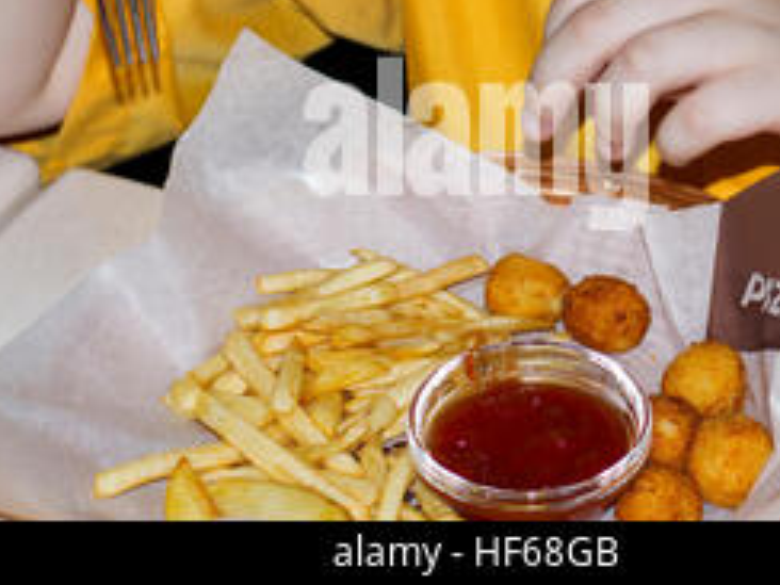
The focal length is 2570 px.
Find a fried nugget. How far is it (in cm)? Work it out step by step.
Location: (660, 497)
Endpoints: (618, 500), (698, 493)
Size in pixels = √((698 − 618)² + (500 − 493)²) = 80 px
Actual size ≈ 2.5 cm
Distance from the camera = focal length × actual size / size in pixels = 2570 × 2.5 / 80 = 80.3 cm
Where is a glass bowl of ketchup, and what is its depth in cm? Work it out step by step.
Location: (529, 429)
Endpoints: (407, 433), (650, 429)
Size in pixels = √((650 − 407)² + (433 − 429)²) = 243 px
Actual size ≈ 8.0 cm
Distance from the camera = focal length × actual size / size in pixels = 2570 × 8.0 / 243 = 84.6 cm
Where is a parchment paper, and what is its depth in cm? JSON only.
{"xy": [298, 228], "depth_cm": 92.8}
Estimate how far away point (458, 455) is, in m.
0.840
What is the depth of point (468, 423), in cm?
85.4
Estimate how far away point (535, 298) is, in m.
0.885
